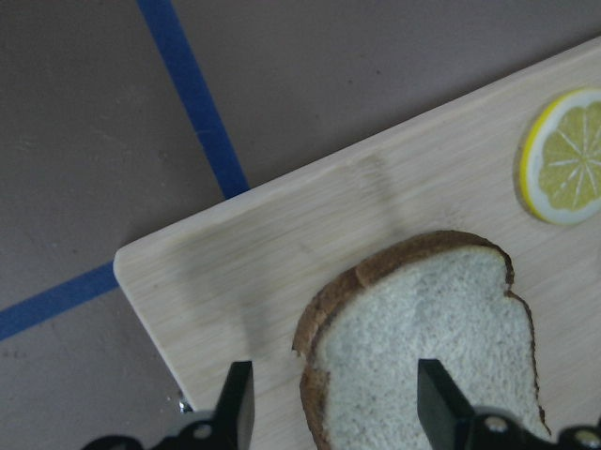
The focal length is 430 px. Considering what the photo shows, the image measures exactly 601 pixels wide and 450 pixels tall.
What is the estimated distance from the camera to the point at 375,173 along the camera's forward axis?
16.1 cm

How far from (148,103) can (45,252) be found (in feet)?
0.20

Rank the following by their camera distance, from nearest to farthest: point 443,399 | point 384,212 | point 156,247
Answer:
point 443,399 → point 156,247 → point 384,212

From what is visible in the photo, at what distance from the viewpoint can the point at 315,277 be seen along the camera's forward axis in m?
0.17

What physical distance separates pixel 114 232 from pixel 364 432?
0.13 metres

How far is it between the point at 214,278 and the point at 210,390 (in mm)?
45

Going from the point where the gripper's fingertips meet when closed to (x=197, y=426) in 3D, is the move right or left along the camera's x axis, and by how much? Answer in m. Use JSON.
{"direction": "left", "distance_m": 0.038}

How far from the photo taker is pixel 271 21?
148 mm

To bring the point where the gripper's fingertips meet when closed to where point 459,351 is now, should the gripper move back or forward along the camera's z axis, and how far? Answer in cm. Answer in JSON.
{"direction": "forward", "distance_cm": 2.1}

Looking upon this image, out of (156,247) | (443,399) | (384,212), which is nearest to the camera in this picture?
(443,399)

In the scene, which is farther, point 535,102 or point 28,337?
point 535,102

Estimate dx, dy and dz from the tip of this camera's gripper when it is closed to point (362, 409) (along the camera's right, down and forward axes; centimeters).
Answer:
(1.2, 1.5, 1.5)

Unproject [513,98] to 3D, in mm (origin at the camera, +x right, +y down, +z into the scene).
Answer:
(82, -49, 171)

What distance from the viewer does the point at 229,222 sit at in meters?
0.15

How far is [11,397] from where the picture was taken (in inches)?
6.13

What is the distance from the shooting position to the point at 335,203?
16.0 cm

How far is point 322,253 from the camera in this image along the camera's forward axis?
16.4cm

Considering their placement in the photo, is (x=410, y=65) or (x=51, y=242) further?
(x=410, y=65)

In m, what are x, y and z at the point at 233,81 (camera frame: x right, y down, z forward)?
(-0.025, -0.049, 0.150)

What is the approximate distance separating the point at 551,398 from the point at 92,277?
0.23 m

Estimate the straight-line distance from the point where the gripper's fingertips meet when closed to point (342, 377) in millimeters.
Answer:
8

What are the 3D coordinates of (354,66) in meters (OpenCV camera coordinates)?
(0.018, -0.058, 0.162)

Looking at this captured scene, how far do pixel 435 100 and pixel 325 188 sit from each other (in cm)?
6.1

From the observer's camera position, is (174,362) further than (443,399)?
Yes

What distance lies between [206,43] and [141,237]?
70 mm

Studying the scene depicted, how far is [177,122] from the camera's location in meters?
0.15

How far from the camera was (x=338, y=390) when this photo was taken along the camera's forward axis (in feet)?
0.55
